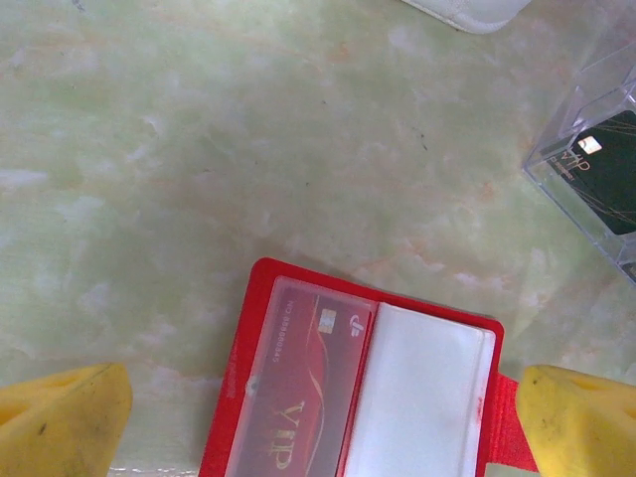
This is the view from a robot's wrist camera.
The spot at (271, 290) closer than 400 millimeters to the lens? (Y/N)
Y
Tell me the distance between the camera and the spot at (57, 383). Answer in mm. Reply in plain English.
79 millimeters, roughly.
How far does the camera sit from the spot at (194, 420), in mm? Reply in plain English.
175 millimeters.
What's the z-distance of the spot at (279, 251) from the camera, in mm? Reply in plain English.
Roughly 197 millimeters.
